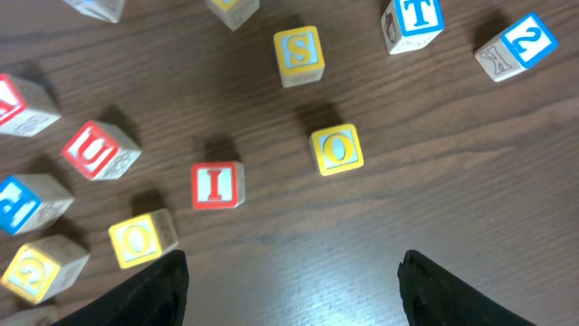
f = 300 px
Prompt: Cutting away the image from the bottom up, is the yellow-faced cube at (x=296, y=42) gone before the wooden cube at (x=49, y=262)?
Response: no

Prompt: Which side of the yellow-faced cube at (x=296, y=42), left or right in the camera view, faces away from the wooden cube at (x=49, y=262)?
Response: right

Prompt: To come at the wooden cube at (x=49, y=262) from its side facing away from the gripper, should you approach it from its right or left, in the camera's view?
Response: left

